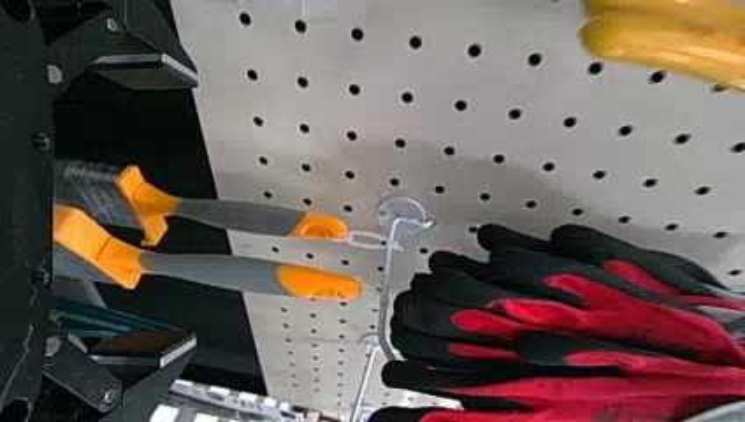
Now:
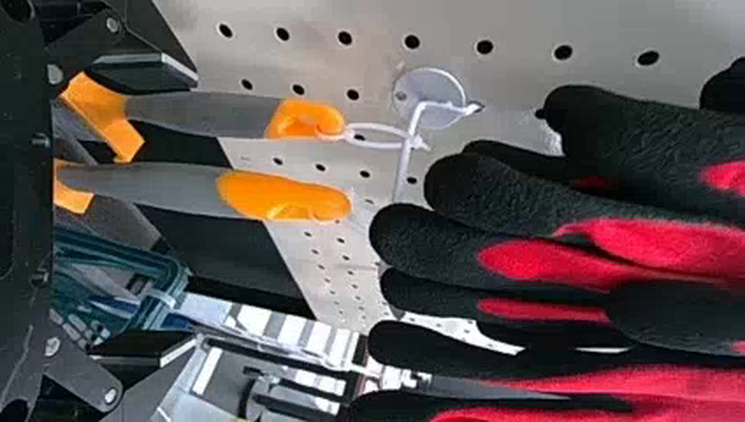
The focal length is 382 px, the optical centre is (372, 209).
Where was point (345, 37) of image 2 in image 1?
[349, 174]
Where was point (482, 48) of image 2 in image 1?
[437, 189]
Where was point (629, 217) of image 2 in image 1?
[518, 299]
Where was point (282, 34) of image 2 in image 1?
[305, 167]
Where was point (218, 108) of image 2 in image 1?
[257, 215]
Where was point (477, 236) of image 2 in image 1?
[452, 307]
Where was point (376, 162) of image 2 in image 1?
[356, 254]
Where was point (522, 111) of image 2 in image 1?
[461, 227]
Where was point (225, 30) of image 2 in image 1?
[263, 160]
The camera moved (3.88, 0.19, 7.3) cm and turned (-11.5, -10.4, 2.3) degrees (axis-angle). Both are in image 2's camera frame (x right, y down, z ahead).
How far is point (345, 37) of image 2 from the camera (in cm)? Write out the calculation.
Same point in image 1: (349, 174)
Lens distortion: small
Corrected for the turn = (349, 174) rotated by (11.5, 10.4, -2.3) degrees = (416, 93)
Parallax in x = 416 - 345 = 71 px
Pixels from centre = 416 - 372 = 44 px
Depth = (focal length * move right - pixels from centre * move ahead) / parallax = (382 * 3.88 - 44 * 7.3) / 71 = (1482.16 - 321.2) / 71 = 1160.96 / 71 = 16.4 cm
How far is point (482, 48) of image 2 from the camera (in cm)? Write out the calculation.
Same point in image 1: (437, 189)
Lens distortion: small
Corrected for the turn = (437, 189) rotated by (11.5, 10.4, -2.3) degrees = (513, 103)
Parallax in y = 103 - 48 = 55 px
Pixels from centre = 103 - 209 = -106 px
Depth = (focal length * move down - pixels from centre * move ahead) / parallax = (382 * 0.19 - (-106) * 7.3) / 55 = (72.58 - (-773.8)) / 55 = 846.38 / 55 = 15.4 cm
